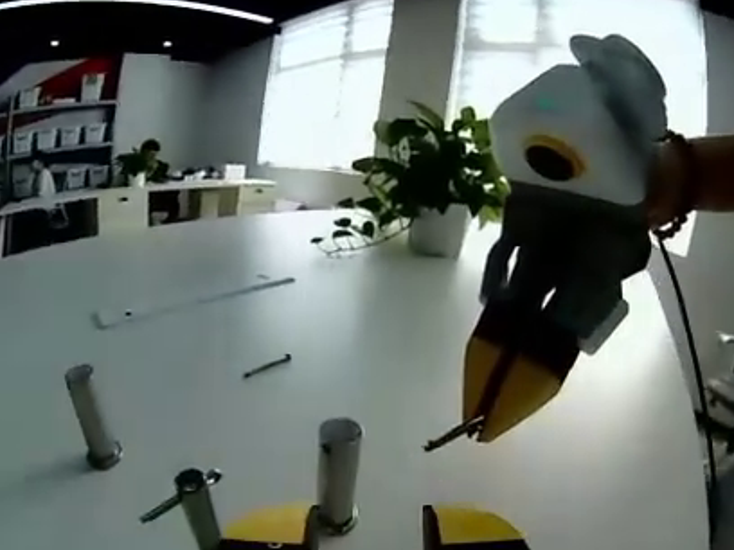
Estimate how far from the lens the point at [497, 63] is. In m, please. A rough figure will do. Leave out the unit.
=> 2.3
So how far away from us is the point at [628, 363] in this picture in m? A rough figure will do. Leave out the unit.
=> 0.4
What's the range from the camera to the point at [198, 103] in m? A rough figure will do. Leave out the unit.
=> 4.8
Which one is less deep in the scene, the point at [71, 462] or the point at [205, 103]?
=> point at [71, 462]
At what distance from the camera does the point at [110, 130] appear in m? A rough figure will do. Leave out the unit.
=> 3.9
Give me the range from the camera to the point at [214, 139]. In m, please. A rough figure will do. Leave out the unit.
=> 4.8
